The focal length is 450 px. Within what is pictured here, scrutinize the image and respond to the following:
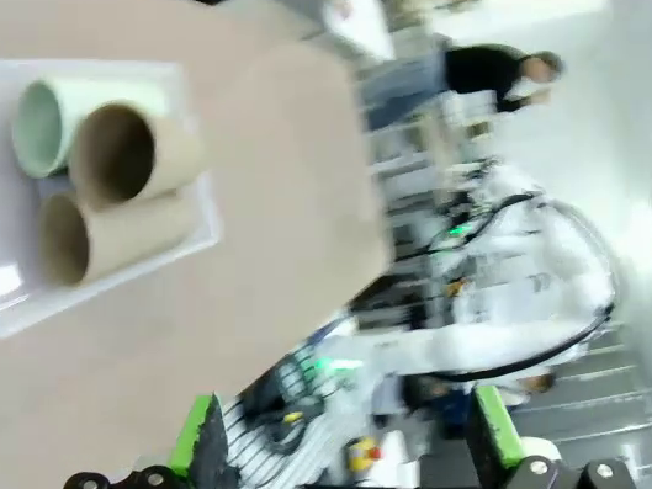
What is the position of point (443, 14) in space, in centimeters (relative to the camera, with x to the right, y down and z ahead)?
(110.5, -221.6, 379.5)

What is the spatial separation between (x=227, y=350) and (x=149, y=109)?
333 millimetres

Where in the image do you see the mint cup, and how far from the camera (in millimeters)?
[43,122], 359 millimeters

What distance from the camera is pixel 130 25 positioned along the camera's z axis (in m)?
0.495

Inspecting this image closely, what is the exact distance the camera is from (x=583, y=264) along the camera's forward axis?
0.928 metres

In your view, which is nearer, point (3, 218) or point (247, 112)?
point (3, 218)

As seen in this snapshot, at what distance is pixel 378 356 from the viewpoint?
108.6cm

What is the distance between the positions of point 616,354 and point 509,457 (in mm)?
4248

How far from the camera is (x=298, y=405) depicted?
0.900 m

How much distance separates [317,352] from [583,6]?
13.125 ft

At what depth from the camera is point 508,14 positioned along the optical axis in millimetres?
3557

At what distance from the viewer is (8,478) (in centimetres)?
27.8

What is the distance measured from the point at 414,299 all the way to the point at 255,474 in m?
1.899

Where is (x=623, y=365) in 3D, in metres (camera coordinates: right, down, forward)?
(2.596, 1.030, 3.200)

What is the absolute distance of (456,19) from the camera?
12.403 ft

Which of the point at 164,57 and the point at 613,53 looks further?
the point at 613,53

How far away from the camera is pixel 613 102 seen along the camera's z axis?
11.379ft

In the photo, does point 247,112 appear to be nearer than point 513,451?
No
